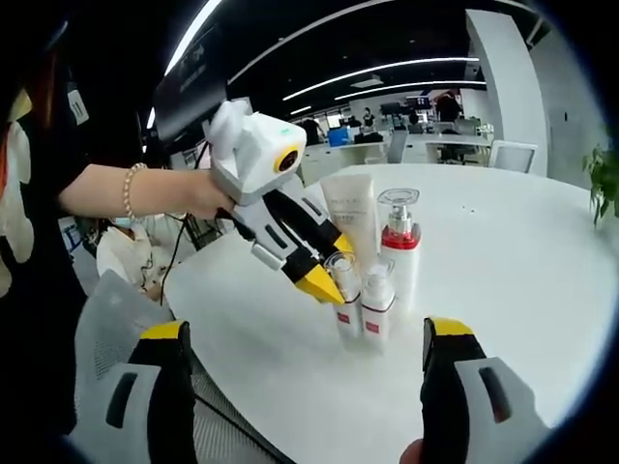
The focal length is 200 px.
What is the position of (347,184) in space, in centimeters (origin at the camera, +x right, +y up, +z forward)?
(4.1, 4.8, 19.8)

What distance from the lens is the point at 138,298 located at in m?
0.30

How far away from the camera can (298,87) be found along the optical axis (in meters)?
4.19

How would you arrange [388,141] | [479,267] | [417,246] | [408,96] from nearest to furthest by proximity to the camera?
[417,246], [479,267], [388,141], [408,96]

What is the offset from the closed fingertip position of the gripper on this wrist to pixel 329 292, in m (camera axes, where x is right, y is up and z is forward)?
(0.009, 0.001, 0.051)

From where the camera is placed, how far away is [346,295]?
18.6cm

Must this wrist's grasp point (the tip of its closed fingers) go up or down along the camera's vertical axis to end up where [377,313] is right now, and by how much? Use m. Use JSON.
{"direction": "down", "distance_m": 0.019}

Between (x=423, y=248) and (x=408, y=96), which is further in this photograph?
(x=408, y=96)

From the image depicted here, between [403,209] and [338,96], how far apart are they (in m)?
5.58

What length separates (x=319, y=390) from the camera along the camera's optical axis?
176 millimetres

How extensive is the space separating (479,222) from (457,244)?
0.12 metres

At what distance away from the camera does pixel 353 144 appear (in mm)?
2550

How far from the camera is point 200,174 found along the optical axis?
7.51 inches

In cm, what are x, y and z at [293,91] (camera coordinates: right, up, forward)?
(-33.2, 357.2, 427.0)

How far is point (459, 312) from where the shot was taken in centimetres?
20.2

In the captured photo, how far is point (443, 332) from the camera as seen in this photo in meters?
0.07

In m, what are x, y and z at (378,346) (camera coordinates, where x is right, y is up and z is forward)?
(0.084, -0.133, 0.201)

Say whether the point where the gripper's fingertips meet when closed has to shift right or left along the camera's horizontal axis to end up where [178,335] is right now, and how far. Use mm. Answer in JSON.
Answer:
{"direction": "left", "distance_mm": 76}

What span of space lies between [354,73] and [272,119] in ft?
17.50

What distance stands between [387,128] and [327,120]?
157.1 cm

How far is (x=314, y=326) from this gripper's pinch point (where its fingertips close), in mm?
157

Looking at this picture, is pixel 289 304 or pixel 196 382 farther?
pixel 289 304

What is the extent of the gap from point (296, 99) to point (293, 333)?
553.4 centimetres

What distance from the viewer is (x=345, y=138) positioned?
270.1 centimetres

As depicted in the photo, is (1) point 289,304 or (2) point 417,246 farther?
(1) point 289,304

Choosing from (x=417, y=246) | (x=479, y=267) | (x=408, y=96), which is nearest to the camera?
(x=417, y=246)

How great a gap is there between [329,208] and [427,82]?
5.79 m
